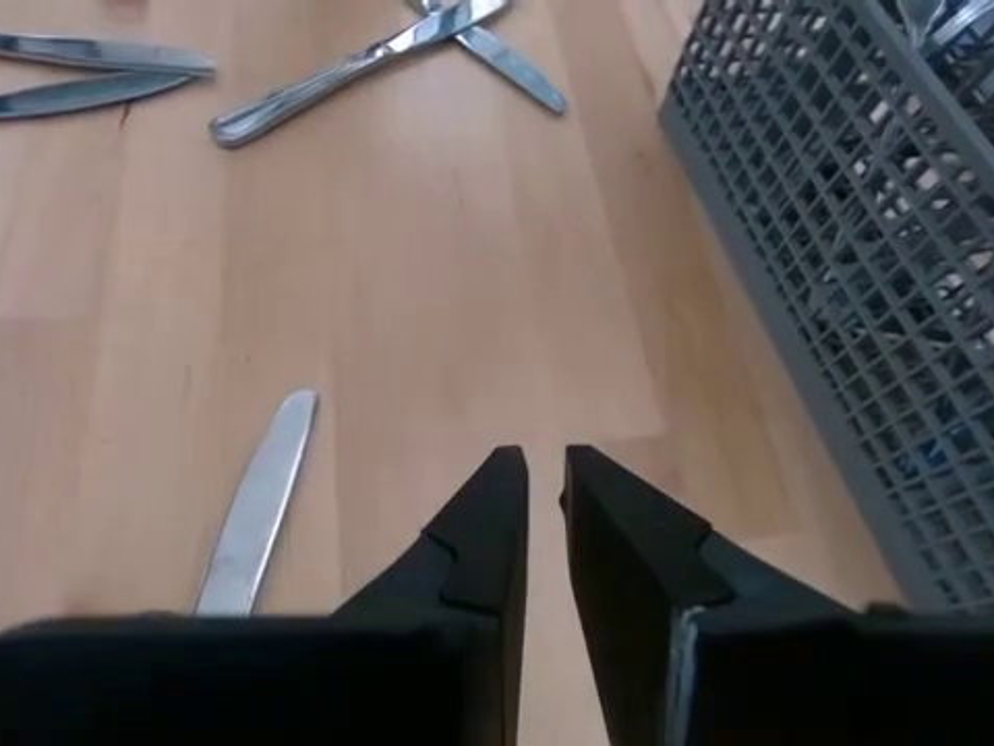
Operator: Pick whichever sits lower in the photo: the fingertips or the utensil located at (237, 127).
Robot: The fingertips are lower in the photo.
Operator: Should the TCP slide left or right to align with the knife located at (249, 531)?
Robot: Left, judging by the image.
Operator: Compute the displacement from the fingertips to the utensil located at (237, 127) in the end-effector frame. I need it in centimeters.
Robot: 13.6 cm to the left, 5.2 cm up and 26.8 cm forward.
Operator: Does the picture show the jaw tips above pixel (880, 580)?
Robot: Yes.
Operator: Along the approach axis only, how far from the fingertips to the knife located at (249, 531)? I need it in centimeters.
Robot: The knife located at (249, 531): 11.7 cm.
